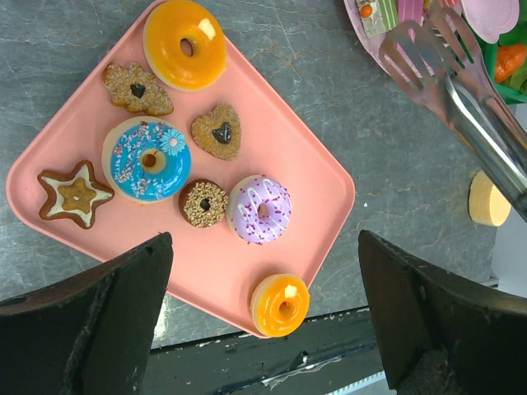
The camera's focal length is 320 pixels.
With a gradient filter shading the lower part of the frame, which of the star-shaped toy cookie seen at (76, 193) or the heart cookie seen at (216, 129) receives heavier shading? Answer in JSON. -> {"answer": "the star-shaped toy cookie"}
Is the strip of image to the left of the blue-glazed toy donut seen at (146, 160) wider than the strip to its right? Answer in JSON. -> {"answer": "no"}
Would the blue-glazed toy donut seen at (146, 160) appear on the right or left if this photo were shown mirrored? Answer in JSON. -> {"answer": "right"}
Scanning the photo from top to bottom, which of the heart cookie seen at (216, 129) or the star-shaped toy cookie seen at (76, 193) would you reach first? Answer in JSON. -> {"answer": "the heart cookie"}
